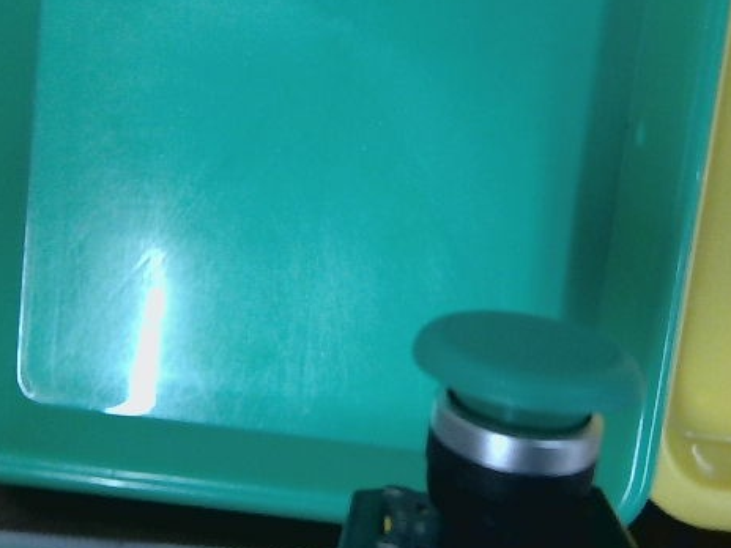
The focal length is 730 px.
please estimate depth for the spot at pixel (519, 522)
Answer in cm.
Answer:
The depth is 12.4 cm.
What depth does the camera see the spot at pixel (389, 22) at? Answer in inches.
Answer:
Maybe 10.2 in.
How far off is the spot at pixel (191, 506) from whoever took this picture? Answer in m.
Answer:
Close to 0.275 m.
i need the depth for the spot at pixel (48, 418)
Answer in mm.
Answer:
277 mm from the camera.
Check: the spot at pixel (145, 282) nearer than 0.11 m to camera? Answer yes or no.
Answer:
No
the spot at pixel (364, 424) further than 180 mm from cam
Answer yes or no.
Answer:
Yes
